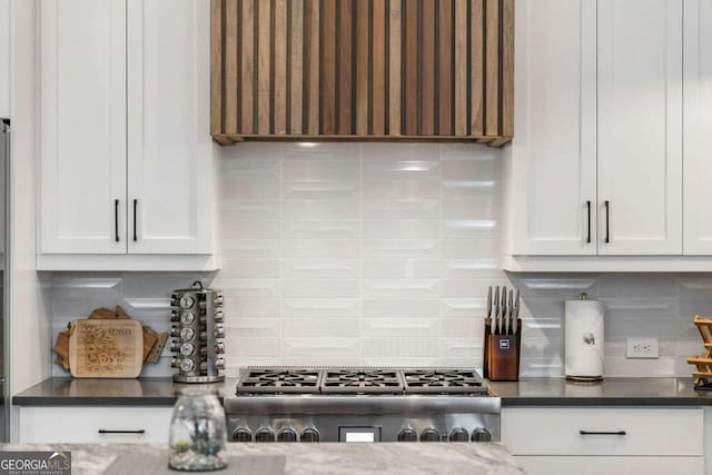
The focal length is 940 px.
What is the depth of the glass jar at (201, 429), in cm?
185.8
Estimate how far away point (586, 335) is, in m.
3.807
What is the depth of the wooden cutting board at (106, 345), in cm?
387.1
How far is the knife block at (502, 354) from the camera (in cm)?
379.5
